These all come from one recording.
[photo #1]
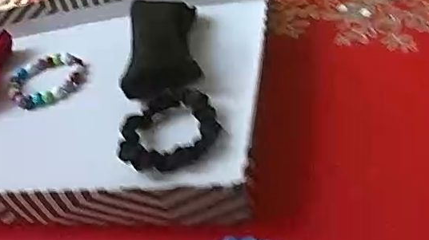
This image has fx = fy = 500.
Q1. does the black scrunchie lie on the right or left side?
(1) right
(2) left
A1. (2) left

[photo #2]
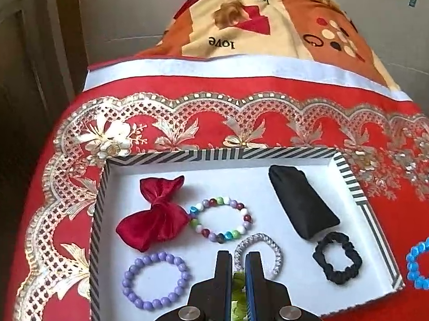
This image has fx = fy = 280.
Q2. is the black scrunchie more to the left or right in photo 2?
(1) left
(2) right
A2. (2) right

